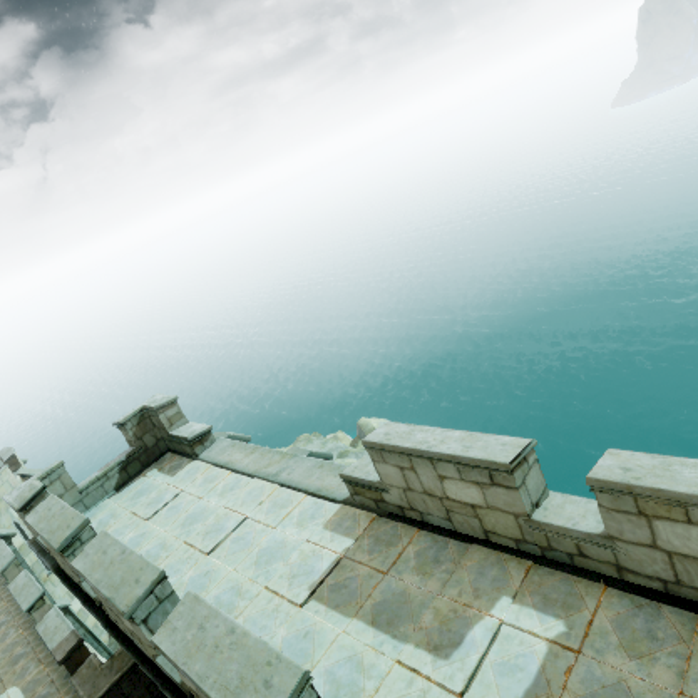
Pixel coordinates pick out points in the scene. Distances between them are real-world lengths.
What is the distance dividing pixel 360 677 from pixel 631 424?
5408 centimetres

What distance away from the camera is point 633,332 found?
2366 inches

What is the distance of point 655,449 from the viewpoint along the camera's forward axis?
51.9 metres

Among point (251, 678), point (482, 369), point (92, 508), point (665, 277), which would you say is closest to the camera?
point (251, 678)

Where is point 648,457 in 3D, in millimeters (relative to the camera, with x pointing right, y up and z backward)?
(3037, -1089, -5550)

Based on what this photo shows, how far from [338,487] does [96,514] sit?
6466mm

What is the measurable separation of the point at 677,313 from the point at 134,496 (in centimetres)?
6614

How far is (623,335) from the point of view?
59.7m

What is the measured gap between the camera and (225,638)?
223 inches

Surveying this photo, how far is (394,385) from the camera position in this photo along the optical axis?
74141mm

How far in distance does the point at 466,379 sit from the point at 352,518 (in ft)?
192

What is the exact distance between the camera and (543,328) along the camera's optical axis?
77769 millimetres

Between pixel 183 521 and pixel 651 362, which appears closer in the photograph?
pixel 183 521

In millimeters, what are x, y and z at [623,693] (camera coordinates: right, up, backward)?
(2461, -3071, -5088)

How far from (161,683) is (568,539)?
547 centimetres

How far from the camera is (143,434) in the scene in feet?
44.9

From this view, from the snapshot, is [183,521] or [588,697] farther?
[183,521]

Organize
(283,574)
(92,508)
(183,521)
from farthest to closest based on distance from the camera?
(92,508) → (183,521) → (283,574)

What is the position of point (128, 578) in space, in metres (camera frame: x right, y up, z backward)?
(-2.92, -3.01, -7.34)

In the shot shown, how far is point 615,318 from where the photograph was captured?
2679 inches

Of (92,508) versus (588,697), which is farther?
(92,508)

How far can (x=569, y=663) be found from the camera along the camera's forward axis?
18.1ft

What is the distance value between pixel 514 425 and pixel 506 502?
168 ft
